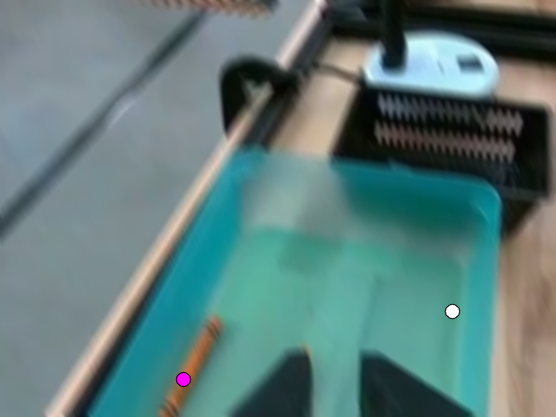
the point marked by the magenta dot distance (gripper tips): 24.4 centimeters
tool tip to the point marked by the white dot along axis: 24.8 centimeters
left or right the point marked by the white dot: right
